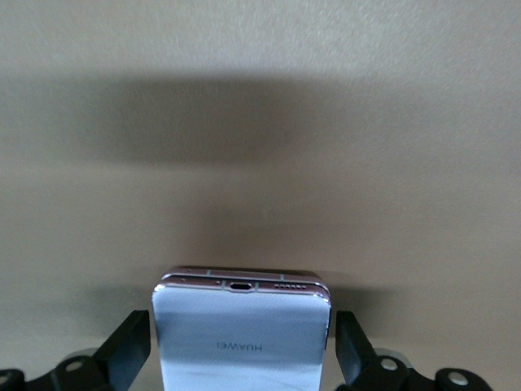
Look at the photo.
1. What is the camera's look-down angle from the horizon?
69 deg
